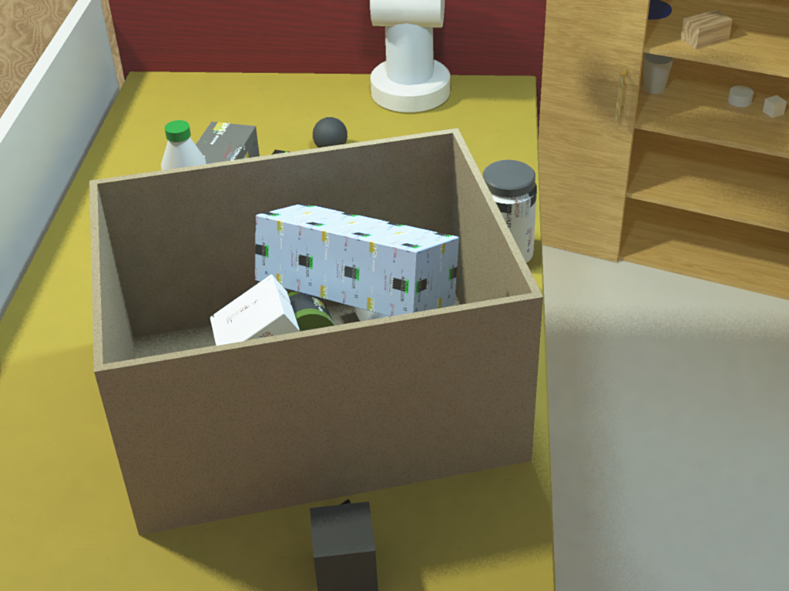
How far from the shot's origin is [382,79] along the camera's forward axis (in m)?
1.719

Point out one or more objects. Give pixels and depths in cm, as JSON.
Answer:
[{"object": "ball", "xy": [329, 132], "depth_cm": 159.6}, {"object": "block", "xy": [344, 548], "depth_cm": 101.0}]

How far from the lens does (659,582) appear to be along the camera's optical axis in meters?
2.002

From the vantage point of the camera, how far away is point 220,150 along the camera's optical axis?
4.909 feet

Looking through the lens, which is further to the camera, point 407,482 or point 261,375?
point 407,482

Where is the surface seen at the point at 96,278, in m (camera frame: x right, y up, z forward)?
(-0.280, 0.016, 1.069)

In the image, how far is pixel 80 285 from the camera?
141.4 cm

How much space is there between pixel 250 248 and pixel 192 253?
6.5 centimetres

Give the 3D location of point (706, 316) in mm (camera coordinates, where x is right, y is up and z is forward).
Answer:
(696, -47, 2541)

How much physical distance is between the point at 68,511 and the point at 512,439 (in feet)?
1.474

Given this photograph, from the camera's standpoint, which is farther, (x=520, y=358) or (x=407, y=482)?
(x=407, y=482)

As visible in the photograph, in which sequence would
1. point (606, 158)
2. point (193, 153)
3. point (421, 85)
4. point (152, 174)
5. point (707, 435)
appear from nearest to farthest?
1. point (152, 174)
2. point (193, 153)
3. point (421, 85)
4. point (707, 435)
5. point (606, 158)

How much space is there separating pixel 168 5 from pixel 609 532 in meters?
1.201

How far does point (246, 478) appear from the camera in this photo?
3.587ft

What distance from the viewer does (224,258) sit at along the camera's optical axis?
4.226 feet

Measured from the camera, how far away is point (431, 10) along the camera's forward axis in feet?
5.282

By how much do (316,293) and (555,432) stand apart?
1.260 metres

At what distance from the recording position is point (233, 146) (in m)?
1.503
